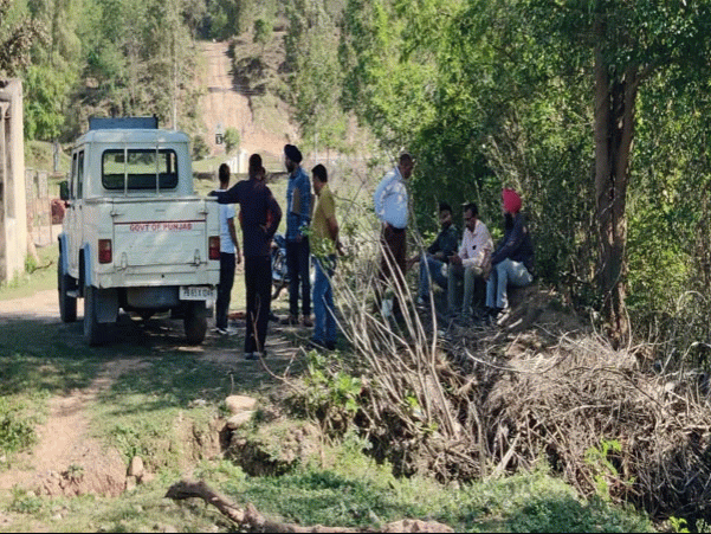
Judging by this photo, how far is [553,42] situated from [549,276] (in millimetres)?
2615

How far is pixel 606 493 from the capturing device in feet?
31.4

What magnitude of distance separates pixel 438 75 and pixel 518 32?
3.23 m

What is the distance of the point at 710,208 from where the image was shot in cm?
1258

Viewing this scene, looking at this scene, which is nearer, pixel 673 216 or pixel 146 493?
pixel 146 493

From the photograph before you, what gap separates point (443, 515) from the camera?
7.50 m

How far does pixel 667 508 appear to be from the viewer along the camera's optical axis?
33.2ft

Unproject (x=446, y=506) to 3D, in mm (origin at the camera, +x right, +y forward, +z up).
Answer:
(596, 7817, -1564)

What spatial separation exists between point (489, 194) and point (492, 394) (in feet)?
18.1

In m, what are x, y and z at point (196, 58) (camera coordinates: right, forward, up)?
(-9.25, 69.55, 12.15)

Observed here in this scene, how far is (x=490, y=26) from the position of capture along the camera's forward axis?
14.3 m

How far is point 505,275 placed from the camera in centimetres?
1218

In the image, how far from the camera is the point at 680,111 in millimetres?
11846

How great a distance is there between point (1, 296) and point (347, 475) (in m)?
10.1

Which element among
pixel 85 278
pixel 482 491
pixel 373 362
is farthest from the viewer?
pixel 85 278

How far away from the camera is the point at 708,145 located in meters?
12.1

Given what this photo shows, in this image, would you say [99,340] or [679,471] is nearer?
[679,471]

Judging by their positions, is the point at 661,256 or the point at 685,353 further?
the point at 661,256

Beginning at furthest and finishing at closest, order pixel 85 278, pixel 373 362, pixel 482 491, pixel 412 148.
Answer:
pixel 412 148
pixel 85 278
pixel 373 362
pixel 482 491

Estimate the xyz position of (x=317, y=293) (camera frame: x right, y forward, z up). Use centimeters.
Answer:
(-36, 1120, -24)

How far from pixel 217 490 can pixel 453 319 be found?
4.59 m

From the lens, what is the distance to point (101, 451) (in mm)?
9328

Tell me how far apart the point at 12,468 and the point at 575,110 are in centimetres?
824
